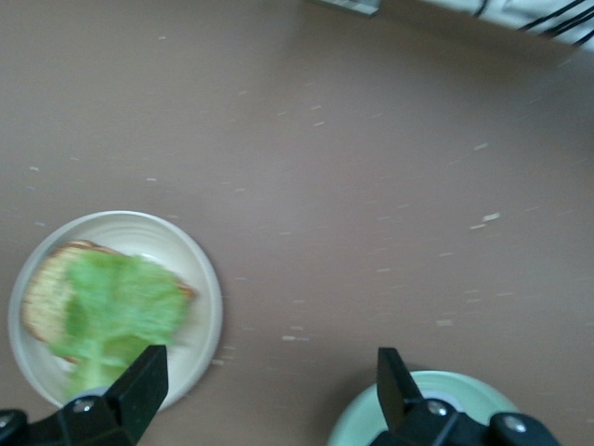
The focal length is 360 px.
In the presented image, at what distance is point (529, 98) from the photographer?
395mm

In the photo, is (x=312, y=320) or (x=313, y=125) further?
(x=313, y=125)

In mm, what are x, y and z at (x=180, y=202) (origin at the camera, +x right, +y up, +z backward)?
(-127, 24, -381)

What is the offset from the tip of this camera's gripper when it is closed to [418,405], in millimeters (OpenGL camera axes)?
(46, 6, 57)

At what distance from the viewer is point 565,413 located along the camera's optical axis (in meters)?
0.358

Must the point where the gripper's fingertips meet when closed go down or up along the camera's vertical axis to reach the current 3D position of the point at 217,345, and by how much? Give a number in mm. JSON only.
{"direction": "down", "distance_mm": 62}

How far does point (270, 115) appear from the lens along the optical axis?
393mm

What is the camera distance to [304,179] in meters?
0.385

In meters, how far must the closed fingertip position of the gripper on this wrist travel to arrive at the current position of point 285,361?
0.214

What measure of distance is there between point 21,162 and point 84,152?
68mm

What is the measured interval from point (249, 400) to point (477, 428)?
0.985 feet

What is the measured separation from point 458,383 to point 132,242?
351 mm

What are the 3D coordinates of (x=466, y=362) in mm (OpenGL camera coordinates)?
(170, -141, -363)

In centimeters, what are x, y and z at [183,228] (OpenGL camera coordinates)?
(-12.3, -0.3, -37.8)

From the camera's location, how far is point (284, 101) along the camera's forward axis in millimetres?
394

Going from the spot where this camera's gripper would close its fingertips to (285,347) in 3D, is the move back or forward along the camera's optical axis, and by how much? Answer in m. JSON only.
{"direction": "forward", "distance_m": 0.200}

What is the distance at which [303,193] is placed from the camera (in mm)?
383

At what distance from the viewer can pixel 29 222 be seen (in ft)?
1.236

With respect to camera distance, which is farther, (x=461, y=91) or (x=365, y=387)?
(x=461, y=91)

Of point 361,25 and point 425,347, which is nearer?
point 425,347

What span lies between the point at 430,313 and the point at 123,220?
0.325m

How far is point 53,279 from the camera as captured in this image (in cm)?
34.3

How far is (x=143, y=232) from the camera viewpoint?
361mm

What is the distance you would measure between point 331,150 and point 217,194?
131 millimetres

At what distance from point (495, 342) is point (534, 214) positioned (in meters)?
0.142
